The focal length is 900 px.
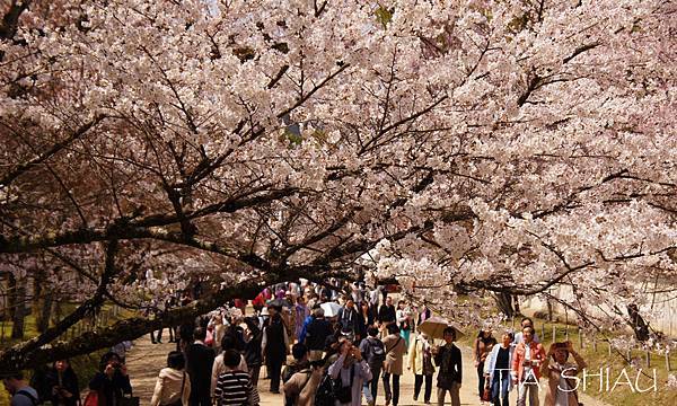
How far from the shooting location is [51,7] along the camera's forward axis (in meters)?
11.1

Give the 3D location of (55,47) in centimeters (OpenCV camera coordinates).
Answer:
(-198, -109, 630)

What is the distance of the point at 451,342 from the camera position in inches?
504

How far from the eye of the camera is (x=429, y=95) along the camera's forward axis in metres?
6.27

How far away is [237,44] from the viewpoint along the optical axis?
652 centimetres

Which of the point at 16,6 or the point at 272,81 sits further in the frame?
the point at 16,6

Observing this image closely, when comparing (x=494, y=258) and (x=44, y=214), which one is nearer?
(x=494, y=258)

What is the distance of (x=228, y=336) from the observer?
1095 cm

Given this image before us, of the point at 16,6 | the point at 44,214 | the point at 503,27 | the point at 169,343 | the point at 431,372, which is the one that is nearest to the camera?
the point at 503,27

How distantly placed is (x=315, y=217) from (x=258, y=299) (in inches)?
741

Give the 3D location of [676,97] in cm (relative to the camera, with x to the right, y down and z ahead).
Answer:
(380, -119, 1013)

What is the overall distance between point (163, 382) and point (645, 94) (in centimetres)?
612

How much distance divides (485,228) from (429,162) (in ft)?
2.10

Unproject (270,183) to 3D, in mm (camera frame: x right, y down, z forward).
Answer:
(-445, -129, 5867)

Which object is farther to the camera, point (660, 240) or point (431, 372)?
point (431, 372)

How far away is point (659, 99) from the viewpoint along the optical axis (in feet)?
27.5

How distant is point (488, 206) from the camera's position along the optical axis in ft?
18.3

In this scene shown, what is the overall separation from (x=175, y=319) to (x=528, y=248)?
8.10 ft

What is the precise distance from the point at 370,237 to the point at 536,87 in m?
1.89

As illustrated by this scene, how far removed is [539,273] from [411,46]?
5.92 ft

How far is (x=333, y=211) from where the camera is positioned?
21.6ft

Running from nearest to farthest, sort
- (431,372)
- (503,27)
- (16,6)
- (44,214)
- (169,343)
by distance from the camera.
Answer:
(503,27), (16,6), (44,214), (431,372), (169,343)

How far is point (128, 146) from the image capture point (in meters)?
7.90
